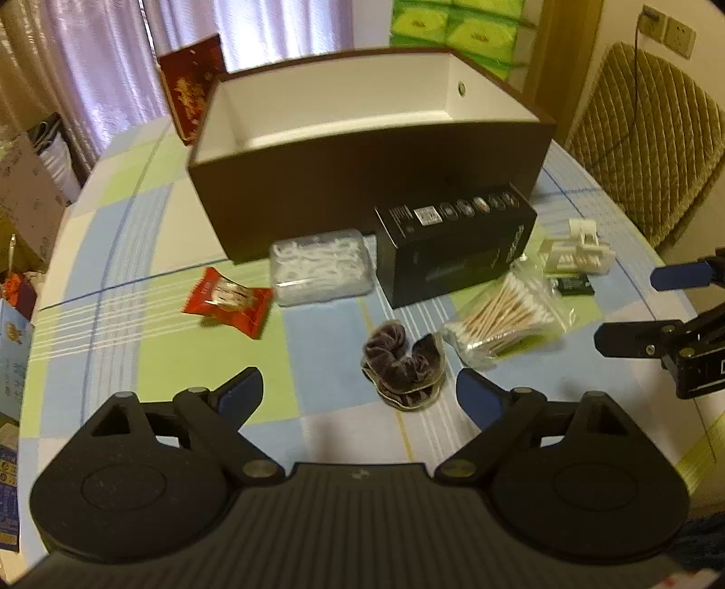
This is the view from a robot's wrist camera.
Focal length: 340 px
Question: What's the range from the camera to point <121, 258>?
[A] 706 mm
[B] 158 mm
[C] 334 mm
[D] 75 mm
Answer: [C]

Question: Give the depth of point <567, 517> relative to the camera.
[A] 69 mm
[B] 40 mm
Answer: [B]

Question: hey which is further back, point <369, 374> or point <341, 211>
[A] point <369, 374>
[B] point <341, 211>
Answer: [B]

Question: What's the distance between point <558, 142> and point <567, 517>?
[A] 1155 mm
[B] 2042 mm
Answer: [A]

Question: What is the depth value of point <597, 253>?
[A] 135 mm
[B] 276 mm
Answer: [B]

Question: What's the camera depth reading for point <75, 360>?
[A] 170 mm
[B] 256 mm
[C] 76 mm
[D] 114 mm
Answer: [B]

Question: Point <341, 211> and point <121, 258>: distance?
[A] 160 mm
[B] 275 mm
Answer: [B]

